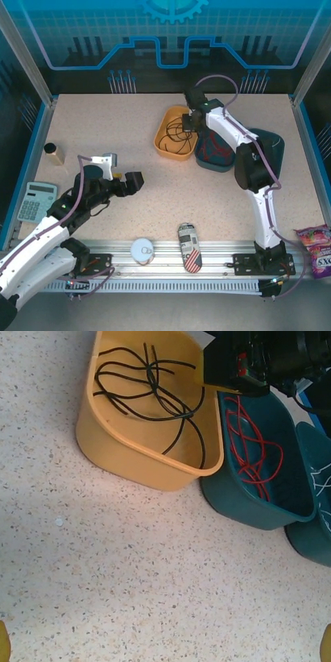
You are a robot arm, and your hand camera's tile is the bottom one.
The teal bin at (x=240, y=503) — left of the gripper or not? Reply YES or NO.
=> NO
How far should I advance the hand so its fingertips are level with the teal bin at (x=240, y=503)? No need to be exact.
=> 28 cm
